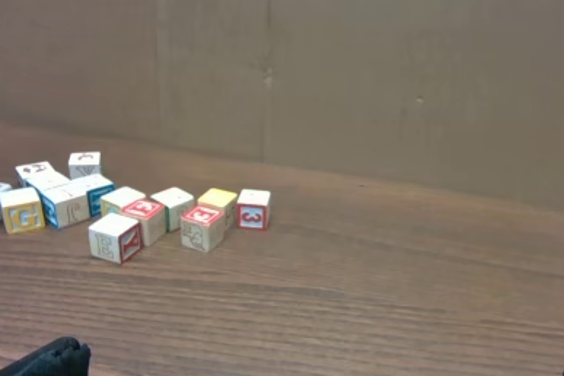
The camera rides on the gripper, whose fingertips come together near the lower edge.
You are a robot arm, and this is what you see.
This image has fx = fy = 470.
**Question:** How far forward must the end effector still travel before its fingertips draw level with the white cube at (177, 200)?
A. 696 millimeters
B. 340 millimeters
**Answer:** B. 340 millimeters

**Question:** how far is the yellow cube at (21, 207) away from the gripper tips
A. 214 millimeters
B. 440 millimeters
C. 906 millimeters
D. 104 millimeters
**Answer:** B. 440 millimeters

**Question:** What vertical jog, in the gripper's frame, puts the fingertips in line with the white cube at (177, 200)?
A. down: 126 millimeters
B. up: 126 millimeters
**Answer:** A. down: 126 millimeters

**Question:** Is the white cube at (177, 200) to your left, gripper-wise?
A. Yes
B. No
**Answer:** A. Yes

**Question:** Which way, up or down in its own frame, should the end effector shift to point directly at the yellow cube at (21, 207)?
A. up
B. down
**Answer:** B. down

